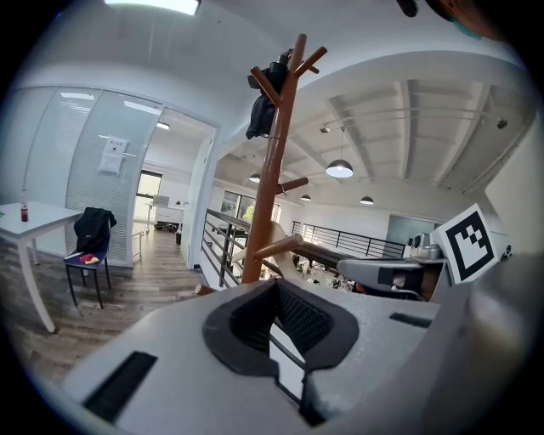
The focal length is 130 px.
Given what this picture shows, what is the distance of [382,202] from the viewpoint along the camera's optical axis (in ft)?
13.641

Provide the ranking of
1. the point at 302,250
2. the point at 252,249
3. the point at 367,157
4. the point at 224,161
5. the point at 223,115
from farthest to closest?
the point at 224,161, the point at 367,157, the point at 223,115, the point at 302,250, the point at 252,249

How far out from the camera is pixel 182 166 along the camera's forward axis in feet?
10.710

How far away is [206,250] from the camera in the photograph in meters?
2.179

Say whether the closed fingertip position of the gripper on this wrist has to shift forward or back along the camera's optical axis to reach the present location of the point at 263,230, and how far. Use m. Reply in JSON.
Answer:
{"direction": "forward", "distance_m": 0.102}

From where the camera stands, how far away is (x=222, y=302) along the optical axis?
0.068m

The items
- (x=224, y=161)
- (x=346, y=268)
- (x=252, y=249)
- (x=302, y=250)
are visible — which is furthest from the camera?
(x=224, y=161)

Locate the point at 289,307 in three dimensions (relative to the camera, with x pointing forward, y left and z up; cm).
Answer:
(8.2, -1.2, -6.7)

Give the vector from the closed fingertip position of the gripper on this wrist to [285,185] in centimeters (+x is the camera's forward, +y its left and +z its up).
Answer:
(12.5, -1.5, 11.1)

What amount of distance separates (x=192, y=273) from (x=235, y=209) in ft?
13.420

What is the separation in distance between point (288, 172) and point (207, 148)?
161.17 inches

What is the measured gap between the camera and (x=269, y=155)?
209 millimetres

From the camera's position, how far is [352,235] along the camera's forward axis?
5.033 metres

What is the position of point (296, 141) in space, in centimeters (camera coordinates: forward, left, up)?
(348.4, -69.0, 224.7)

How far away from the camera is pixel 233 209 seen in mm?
5543

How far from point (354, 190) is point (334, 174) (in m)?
3.498

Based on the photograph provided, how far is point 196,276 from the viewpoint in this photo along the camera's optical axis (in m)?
1.651

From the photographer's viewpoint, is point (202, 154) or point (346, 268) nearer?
point (346, 268)

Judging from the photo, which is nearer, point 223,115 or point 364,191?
point 223,115

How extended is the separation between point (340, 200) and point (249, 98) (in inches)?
203.33

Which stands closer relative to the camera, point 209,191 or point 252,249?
point 252,249

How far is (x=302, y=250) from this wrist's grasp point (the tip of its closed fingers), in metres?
0.602

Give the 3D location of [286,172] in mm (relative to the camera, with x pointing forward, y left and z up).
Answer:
(5481, -571, 1930)

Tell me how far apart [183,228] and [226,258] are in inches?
65.88

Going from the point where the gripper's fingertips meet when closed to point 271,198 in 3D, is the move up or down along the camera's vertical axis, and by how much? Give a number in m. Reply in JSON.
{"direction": "up", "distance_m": 0.084}

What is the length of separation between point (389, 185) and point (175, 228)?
781.9 cm

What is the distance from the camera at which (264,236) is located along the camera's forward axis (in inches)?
8.38
